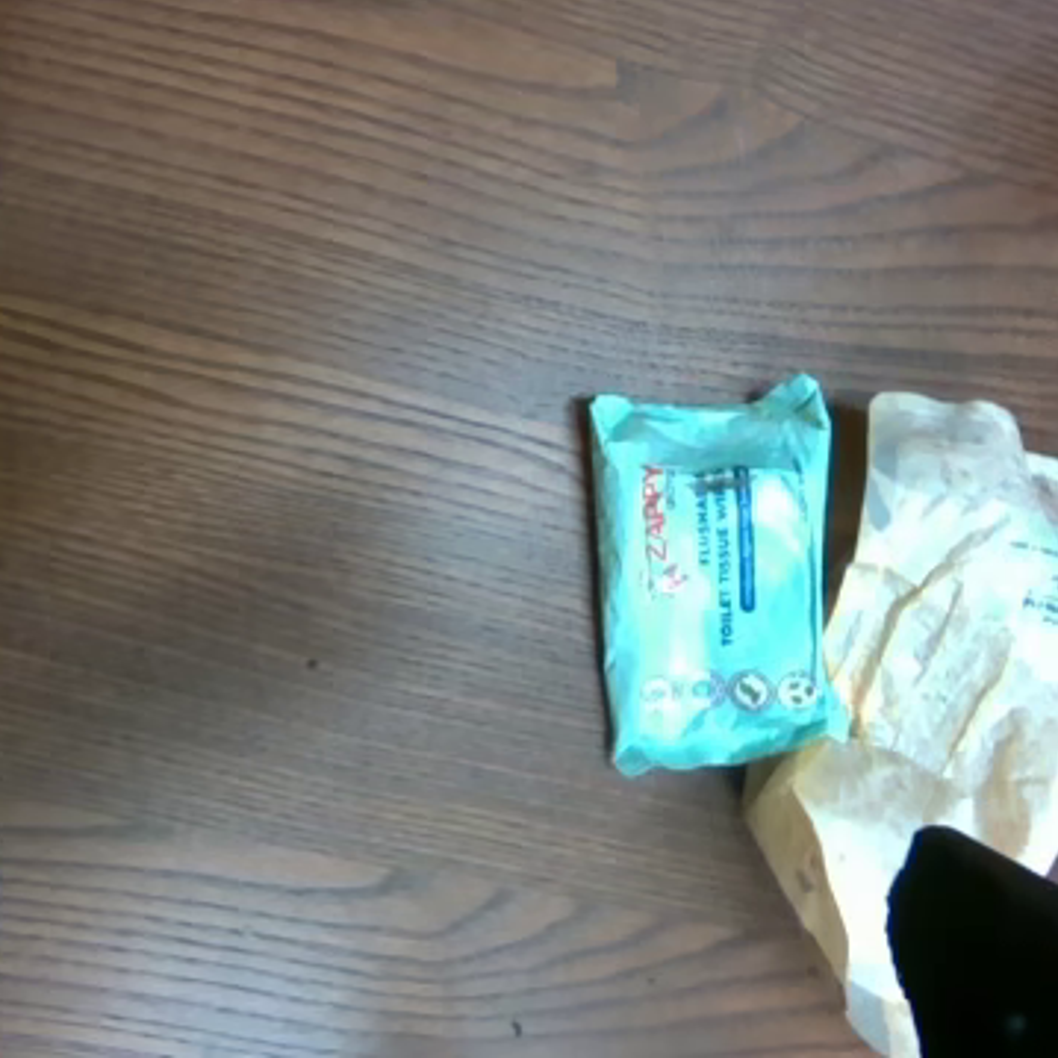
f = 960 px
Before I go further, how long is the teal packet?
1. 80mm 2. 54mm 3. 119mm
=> 3
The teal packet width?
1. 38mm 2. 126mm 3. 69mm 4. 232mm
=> 3
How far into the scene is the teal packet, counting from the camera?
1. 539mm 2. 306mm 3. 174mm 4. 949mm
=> 2
